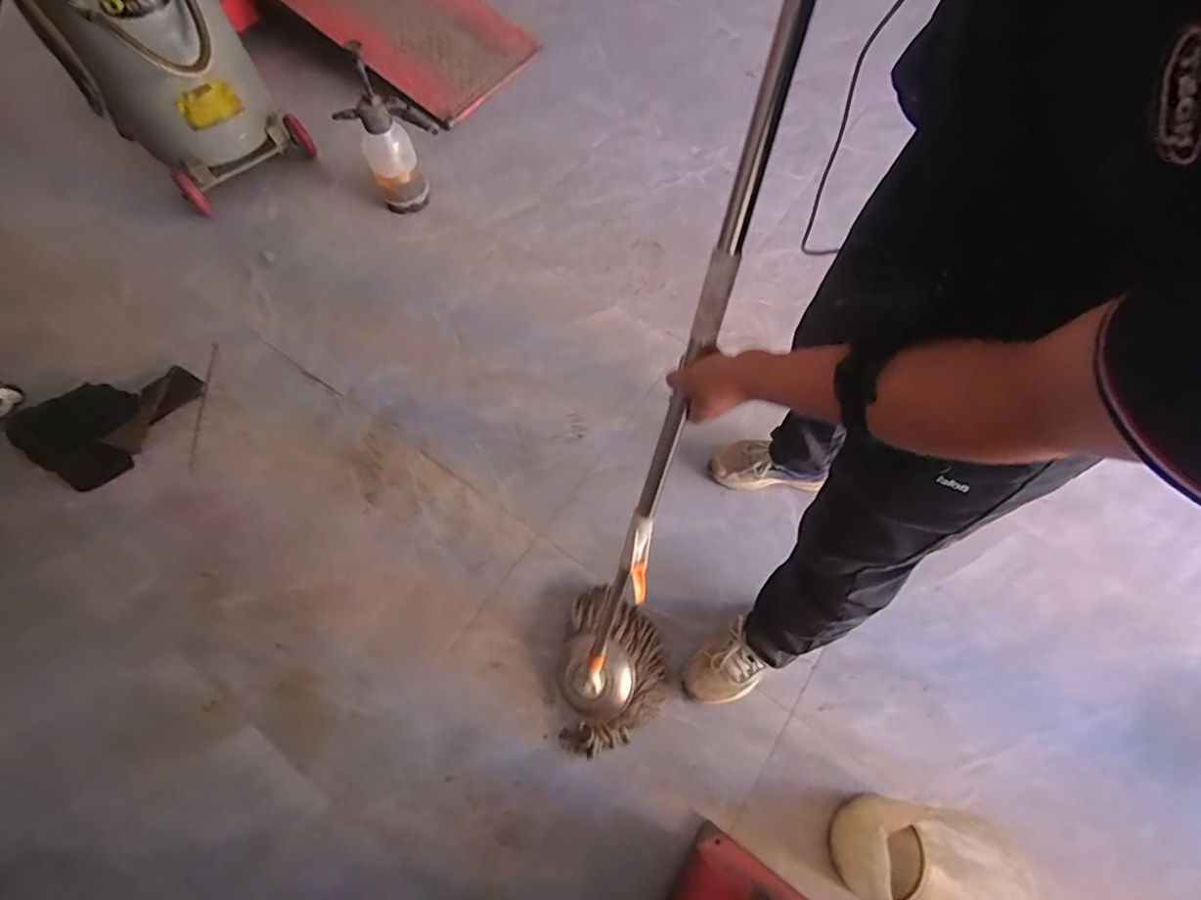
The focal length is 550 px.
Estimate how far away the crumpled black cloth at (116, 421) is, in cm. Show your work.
Endpoints: (25, 455), (204, 383)
Physical size ≈ 44.3 cm
Size in pixels = √((204 - 25)² + (455 - 383)²) = 193 px
Distance = focal length · physical size / size in pixels = 550 · 44.3 / 193 = 126.2 cm
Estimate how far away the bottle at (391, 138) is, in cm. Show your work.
Endpoints: (344, 47), (426, 180)
Physical size ≈ 39.1 cm
Size in pixels = √((426 - 344)² + (180 - 47)²) = 156 px
Distance = focal length · physical size / size in pixels = 550 · 39.1 / 156 = 137.9 cm
